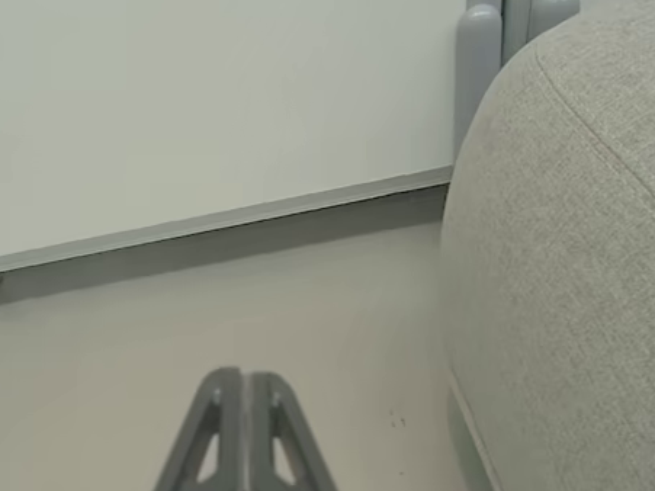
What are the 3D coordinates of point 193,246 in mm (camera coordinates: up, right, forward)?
(-1, -157, 835)

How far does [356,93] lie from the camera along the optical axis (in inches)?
27.68

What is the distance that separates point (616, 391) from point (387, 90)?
474 mm

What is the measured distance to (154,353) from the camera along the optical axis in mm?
703

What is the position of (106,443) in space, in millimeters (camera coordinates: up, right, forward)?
(-182, -201, 619)

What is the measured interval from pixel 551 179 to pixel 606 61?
0.065m

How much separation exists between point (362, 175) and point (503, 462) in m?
0.408

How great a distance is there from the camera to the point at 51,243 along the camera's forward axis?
73.3cm

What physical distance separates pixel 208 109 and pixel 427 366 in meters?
0.314

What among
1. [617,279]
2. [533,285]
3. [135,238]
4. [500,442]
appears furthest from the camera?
[135,238]

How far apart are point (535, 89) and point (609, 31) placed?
0.042 metres

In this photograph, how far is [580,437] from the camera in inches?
11.90

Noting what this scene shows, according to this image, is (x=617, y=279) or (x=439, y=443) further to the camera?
(x=439, y=443)

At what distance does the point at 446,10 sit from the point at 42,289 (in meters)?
0.518

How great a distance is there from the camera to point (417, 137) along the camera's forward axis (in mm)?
743

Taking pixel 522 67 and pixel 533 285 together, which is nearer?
pixel 533 285

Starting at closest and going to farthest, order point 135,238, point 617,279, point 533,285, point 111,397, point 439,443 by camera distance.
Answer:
point 617,279, point 533,285, point 439,443, point 111,397, point 135,238

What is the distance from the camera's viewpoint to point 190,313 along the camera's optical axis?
2.449ft

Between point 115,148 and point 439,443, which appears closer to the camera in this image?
point 439,443

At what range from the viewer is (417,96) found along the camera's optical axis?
71.8cm

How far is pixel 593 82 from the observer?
364 mm

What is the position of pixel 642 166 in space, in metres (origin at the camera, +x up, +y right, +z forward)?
(0.030, 0.125, 0.313)

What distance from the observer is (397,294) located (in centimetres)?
73.8
